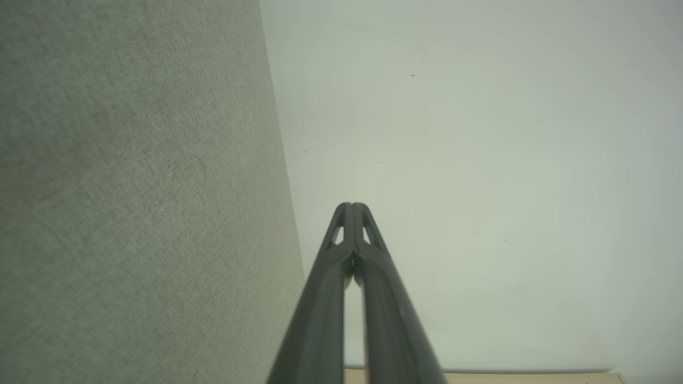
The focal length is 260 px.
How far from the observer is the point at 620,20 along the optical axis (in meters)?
0.402

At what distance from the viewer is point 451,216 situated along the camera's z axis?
2.055 ft

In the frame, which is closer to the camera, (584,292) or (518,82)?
(518,82)

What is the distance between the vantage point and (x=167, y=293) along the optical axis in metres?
0.169

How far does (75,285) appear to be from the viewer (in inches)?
4.48

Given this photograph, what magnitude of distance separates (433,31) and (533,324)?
0.861 meters

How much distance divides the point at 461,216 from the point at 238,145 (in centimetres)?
54.2

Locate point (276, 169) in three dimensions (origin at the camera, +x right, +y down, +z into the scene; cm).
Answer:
(-10.0, -5.0, 39.7)

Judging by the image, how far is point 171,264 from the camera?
0.565 feet

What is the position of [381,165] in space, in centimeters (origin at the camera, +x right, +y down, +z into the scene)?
(8.9, -8.6, 59.3)

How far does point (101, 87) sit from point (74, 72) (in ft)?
0.040

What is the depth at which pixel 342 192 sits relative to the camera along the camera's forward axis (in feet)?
2.144

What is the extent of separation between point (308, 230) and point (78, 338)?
0.611 meters

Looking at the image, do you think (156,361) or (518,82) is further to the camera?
(518,82)

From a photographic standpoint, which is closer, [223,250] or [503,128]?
[223,250]

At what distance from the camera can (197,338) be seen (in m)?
0.203

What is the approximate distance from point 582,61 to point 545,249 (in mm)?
432

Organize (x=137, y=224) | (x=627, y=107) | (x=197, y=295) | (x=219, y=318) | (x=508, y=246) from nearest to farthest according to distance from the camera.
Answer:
(x=137, y=224)
(x=197, y=295)
(x=219, y=318)
(x=627, y=107)
(x=508, y=246)

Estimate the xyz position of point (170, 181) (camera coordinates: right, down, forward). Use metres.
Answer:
(-0.113, -0.014, 0.167)

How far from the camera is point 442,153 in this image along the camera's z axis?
55.6 cm

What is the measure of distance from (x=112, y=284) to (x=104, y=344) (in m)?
0.032

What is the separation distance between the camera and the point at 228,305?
0.818 feet

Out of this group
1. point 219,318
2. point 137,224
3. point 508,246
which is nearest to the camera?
point 137,224
